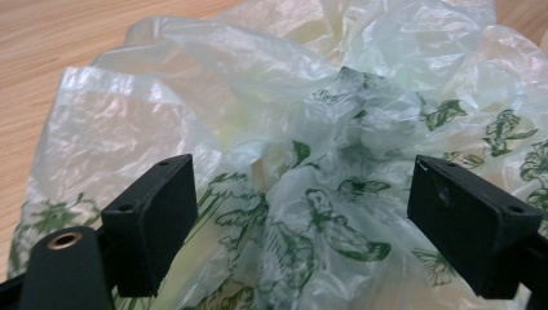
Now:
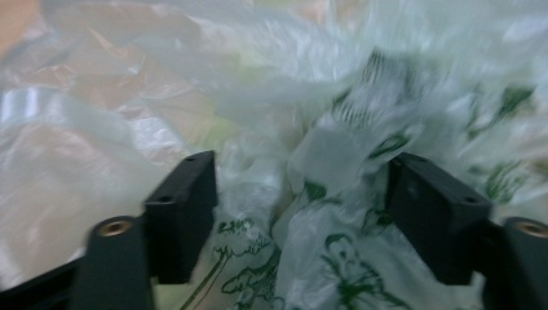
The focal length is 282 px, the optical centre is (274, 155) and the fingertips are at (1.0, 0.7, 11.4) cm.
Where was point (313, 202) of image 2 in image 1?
[300, 163]
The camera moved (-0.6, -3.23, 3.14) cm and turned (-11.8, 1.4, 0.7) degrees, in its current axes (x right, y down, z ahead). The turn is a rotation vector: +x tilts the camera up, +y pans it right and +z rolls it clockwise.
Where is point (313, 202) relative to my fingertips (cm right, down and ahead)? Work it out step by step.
In image 1: (300, 163)
Lens distortion: small
With the camera's turn undone = (300, 163) rotated by (11.8, -1.4, -0.7) degrees = (293, 104)
Disparity in y = 104 - 202 = -98 px
Pixels from centre = 104 - 155 = -51 px
Depth = (focal length * move down - pixels from centre * move ahead) / disparity = (282 * (-3.23) - (-51) * 3.14) / (-98) = (-910.86 - (-160.14)) / (-98) = -750.72 / (-98) = 7.7 cm
Right of the camera = (x - centre x) * depth / focal length = (313 - 274) * 7.7 / 282 = 1.1 cm
Down from the camera = (y - centre y) * depth / focal length = (202 - 155) * 7.7 / 282 = 1.3 cm
From the fingertips = (right, down, depth) - fingertips = (1.1, 1.3, 7.7) - (1.0, 0.7, 11.4) = (0.1, 0.6, -3.7) cm
Between the fingers? maybe
